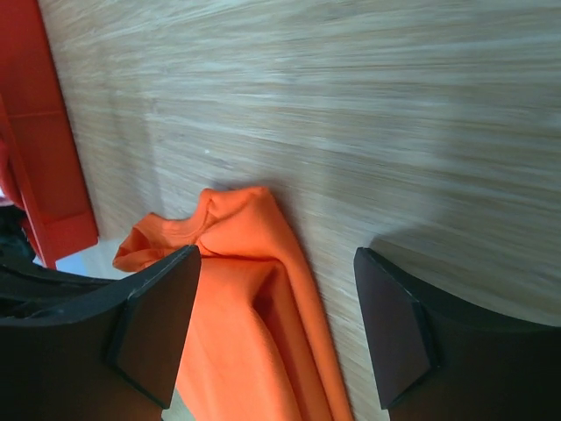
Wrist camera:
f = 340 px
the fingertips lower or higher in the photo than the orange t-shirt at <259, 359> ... Higher
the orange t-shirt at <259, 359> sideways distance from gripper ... Left by 0.3 in
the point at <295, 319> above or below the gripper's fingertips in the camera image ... Below
